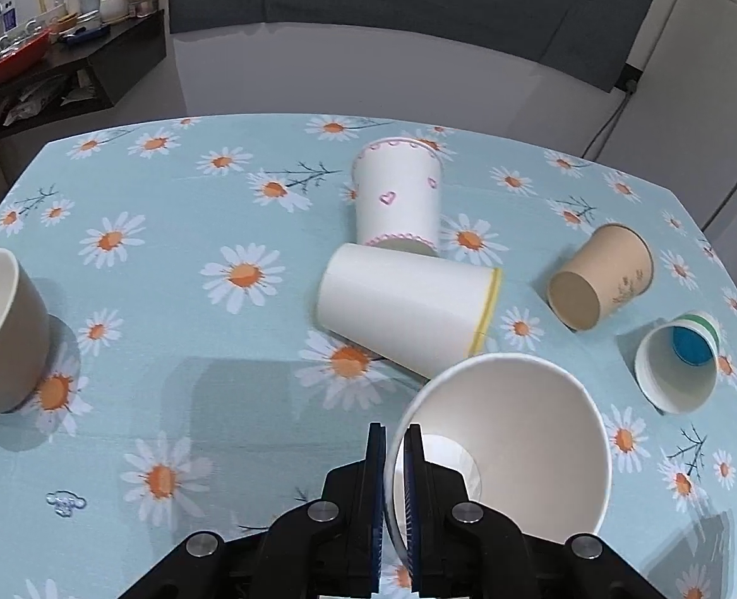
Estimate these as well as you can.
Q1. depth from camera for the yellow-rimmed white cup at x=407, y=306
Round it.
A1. 20 cm

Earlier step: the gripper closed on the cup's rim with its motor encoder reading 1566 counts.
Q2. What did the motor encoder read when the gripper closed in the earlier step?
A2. The motor encoder read 1566 counts.

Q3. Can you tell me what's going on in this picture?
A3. A black gripper is at the rim of a white cup on a table with a light blue daisy-patterned cloth, with several other cups scattered around.

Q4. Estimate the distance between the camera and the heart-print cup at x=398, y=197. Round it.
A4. 25 cm

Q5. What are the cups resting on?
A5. A flowered tablecloth

